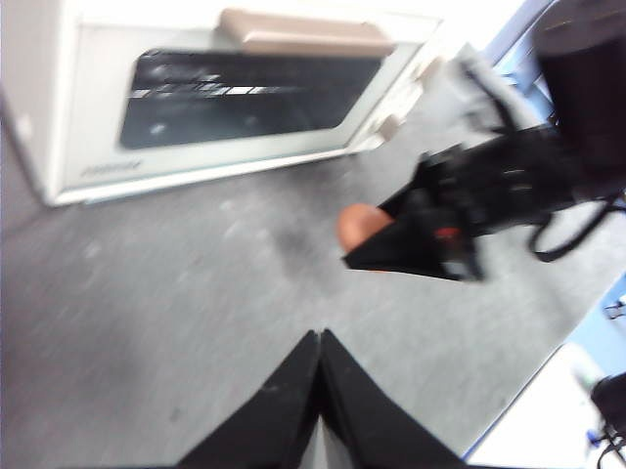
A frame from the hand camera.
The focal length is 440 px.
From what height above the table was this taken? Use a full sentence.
The camera is 0.323 meters above the table.

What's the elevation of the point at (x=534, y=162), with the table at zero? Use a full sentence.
Relative to the table, the height of the point at (x=534, y=162) is 0.213 meters.

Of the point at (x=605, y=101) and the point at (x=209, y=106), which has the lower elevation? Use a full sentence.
Of the point at (x=605, y=101) and the point at (x=209, y=106), the point at (x=209, y=106) is lower.

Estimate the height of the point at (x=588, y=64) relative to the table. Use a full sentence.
Measured up from the table, the point at (x=588, y=64) is at 0.273 meters.

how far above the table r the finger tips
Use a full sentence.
The fingertips are 0.221 meters off the table.

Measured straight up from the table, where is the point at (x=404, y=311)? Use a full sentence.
Relative to the table, the height of the point at (x=404, y=311) is 0.000 meters.

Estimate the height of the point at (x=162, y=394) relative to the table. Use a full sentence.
Measured up from the table, the point at (x=162, y=394) is at 0.000 meters.

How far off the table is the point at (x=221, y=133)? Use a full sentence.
The point at (x=221, y=133) is 0.083 meters above the table.

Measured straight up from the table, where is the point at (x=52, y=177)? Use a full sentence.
Measured up from the table, the point at (x=52, y=177) is at 0.057 meters.

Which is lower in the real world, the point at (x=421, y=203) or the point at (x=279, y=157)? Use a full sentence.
Of the point at (x=421, y=203) and the point at (x=279, y=157), the point at (x=279, y=157) is lower.

